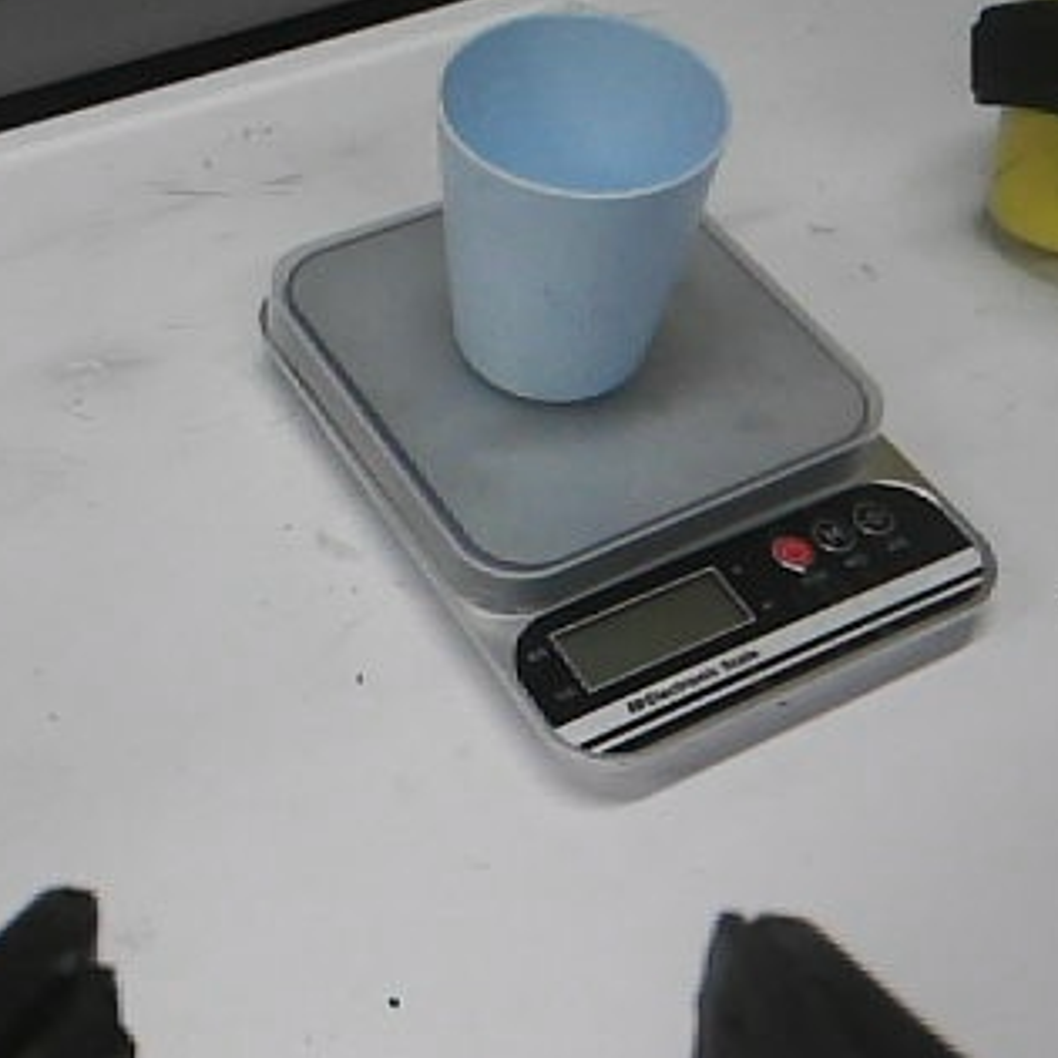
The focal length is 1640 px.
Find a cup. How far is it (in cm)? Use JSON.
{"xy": [582, 139], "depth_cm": 45.6}
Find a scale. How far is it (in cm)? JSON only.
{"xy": [686, 559], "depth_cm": 45.6}
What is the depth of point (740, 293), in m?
0.50
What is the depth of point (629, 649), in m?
0.44
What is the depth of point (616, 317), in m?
0.44
